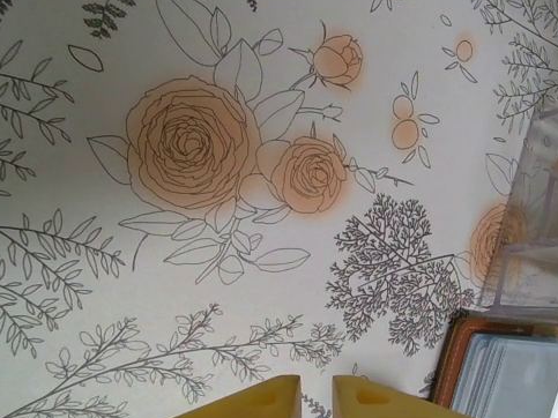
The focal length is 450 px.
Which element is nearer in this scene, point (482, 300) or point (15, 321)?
point (15, 321)

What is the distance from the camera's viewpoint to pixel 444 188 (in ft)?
0.597

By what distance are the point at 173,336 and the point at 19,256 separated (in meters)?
0.050

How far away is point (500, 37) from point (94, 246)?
0.173 m

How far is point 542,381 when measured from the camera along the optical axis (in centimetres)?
21.4

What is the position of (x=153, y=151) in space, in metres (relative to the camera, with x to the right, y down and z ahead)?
(-0.036, -0.016, 0.134)

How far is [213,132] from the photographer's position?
140mm

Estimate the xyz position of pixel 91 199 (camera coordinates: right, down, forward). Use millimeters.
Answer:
(-52, -3, 129)

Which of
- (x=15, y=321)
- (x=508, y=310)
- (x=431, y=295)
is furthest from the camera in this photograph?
(x=508, y=310)

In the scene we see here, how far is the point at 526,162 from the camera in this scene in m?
0.200

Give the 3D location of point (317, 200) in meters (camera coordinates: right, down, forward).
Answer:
(0.014, -0.003, 0.159)

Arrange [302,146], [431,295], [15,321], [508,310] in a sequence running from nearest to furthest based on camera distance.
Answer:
1. [15,321]
2. [302,146]
3. [431,295]
4. [508,310]

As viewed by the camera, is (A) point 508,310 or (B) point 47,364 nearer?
(B) point 47,364

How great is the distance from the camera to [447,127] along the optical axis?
0.178 meters

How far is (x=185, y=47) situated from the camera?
133 mm

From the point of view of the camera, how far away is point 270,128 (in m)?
0.147

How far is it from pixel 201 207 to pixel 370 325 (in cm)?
8.5

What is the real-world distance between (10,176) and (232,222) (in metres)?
0.062

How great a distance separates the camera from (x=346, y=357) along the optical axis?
17.6cm

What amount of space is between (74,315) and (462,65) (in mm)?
164

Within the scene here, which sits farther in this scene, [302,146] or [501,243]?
[501,243]

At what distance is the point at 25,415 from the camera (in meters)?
0.131

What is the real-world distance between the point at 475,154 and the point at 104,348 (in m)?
0.158
